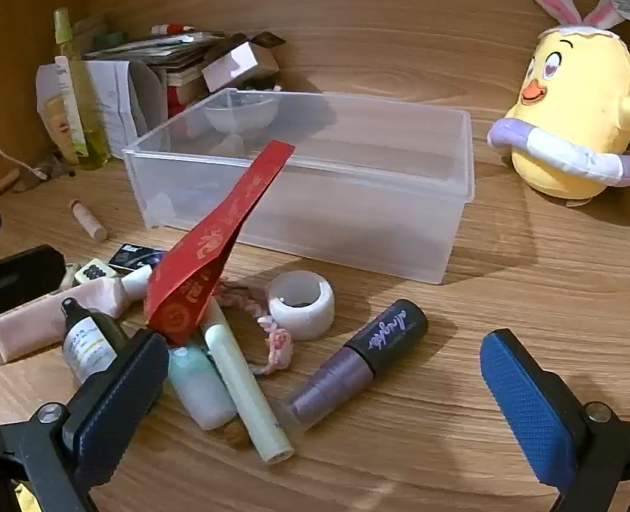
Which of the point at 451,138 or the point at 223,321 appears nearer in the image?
the point at 223,321

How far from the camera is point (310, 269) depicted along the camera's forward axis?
10.43 inches

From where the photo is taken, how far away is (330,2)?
1.226ft

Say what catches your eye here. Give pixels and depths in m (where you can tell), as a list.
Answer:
- pink braided band [270, 341]
- pale green tube [249, 395]: 0.172 m
- yellow chick plush [576, 119]: 0.238 m
- white tape roll [301, 304]: 0.222 m
- small white-and-mint bottle [201, 389]: 0.176 m
- dark cap [391, 336]: 0.185 m

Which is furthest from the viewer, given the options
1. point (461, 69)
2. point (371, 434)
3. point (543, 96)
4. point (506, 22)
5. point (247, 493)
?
point (461, 69)

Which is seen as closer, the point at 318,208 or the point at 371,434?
the point at 371,434

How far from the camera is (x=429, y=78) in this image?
40.1 centimetres

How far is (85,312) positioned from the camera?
0.642 ft

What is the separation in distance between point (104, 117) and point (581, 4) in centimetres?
60.1

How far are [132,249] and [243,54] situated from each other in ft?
0.85

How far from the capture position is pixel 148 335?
10.0 cm

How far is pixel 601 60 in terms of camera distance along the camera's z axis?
0.21 m

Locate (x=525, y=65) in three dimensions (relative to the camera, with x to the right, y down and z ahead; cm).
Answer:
(25.3, -22.3, 34.7)

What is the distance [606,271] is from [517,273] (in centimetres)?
9.1

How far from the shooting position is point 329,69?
1.417ft

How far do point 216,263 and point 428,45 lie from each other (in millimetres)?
365

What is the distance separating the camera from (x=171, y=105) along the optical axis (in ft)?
1.34

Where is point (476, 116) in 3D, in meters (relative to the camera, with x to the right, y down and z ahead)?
(0.204, -0.174, 0.410)
